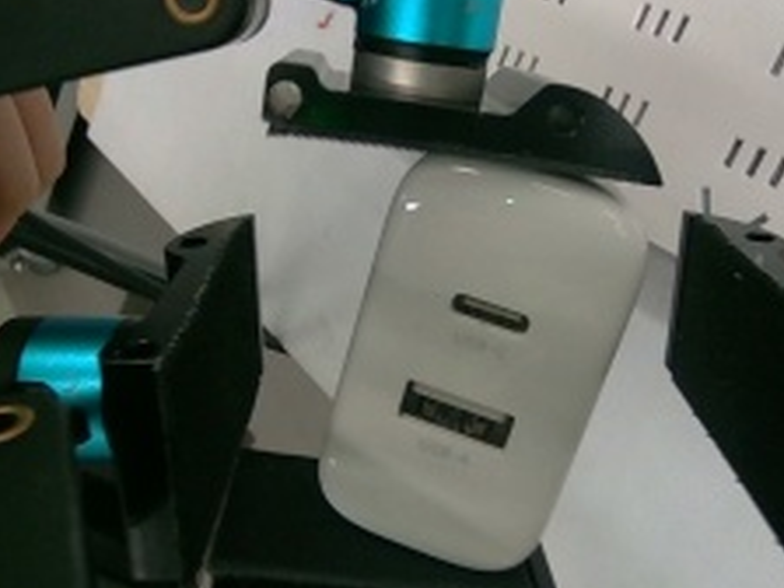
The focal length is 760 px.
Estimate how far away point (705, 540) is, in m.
0.217
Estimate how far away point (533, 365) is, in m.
0.069
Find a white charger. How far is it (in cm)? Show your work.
Location: (505, 285)
Opposite edges: (359, 324), (597, 395)
Apparent span = sqrt((597 - 359)^2 + (395 - 324)^2) = 248 px
True span: about 2.3 cm
Distance from the camera = focal length * true span / apparent span = 760 * 2.3 / 248 = 7.0 cm
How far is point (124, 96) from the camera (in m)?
0.510
